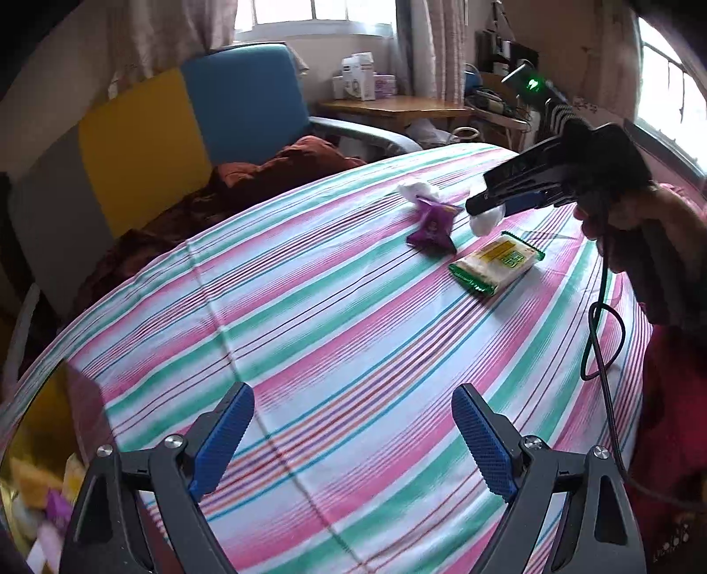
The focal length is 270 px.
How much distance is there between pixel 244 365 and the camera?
197 mm

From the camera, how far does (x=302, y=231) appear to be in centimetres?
30.7

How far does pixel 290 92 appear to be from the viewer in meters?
0.673

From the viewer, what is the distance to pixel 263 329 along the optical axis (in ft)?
0.720

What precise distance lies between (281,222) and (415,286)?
190mm

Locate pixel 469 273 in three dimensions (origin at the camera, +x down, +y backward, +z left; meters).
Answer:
(-0.034, -0.234, -0.109)

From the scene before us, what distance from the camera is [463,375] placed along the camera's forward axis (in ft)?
0.600

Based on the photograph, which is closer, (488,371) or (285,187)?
(488,371)

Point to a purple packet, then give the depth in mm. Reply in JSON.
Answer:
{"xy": [432, 226], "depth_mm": 278}

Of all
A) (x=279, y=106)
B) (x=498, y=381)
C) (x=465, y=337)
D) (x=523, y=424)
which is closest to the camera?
(x=523, y=424)

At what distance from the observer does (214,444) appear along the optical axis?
0.074 m

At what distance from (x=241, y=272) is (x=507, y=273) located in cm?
26.5

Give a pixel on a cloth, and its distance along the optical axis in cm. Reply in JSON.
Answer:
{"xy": [336, 318], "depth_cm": 22.3}

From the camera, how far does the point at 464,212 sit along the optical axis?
32.2 centimetres

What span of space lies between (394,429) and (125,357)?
26.4 cm

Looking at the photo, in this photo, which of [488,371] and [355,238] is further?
[355,238]

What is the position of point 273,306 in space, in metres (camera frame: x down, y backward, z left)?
(-0.004, -0.235, 0.069)

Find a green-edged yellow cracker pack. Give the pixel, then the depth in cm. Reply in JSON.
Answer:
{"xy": [497, 264], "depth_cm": 23.1}

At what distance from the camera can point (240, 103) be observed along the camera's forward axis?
1.990ft

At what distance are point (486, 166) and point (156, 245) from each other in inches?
27.59
